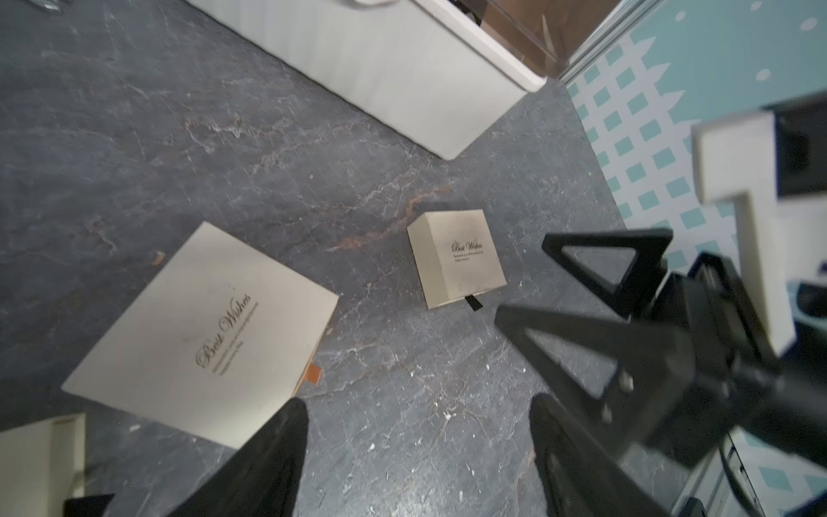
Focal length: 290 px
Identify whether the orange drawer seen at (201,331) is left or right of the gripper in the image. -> Left.
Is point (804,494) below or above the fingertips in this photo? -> Below.
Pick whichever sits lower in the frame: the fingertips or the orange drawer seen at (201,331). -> The fingertips.
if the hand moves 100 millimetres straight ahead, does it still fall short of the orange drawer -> No.
